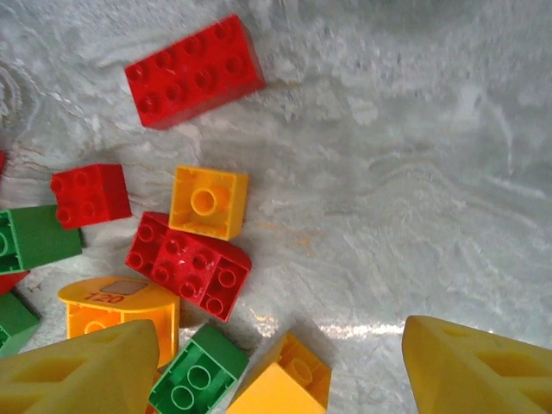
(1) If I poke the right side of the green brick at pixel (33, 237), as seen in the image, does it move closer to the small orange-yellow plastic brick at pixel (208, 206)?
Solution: No.
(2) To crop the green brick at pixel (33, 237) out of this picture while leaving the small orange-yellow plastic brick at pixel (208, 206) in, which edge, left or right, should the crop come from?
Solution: Left.
